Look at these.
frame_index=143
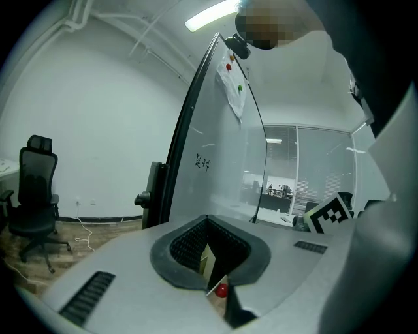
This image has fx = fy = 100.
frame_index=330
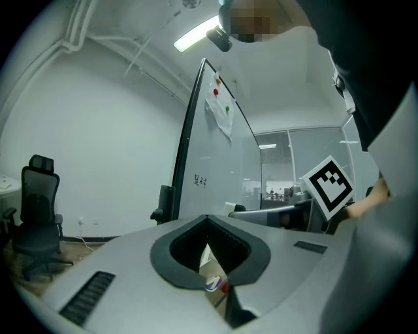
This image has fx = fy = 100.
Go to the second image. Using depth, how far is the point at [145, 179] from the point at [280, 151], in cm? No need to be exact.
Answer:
about 252cm
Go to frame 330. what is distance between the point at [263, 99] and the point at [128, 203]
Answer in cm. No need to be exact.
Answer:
about 373cm
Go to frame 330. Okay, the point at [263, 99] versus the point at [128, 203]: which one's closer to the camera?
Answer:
the point at [128, 203]
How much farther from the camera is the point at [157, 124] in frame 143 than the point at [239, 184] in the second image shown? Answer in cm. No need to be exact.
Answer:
116cm
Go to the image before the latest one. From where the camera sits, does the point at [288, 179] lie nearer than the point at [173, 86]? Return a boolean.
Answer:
true
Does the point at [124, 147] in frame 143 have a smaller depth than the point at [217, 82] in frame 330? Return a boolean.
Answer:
false
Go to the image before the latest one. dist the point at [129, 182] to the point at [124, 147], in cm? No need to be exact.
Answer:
about 56cm
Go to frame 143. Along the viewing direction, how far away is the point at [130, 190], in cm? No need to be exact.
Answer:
about 134cm
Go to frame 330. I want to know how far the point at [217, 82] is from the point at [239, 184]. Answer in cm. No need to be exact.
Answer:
about 46cm
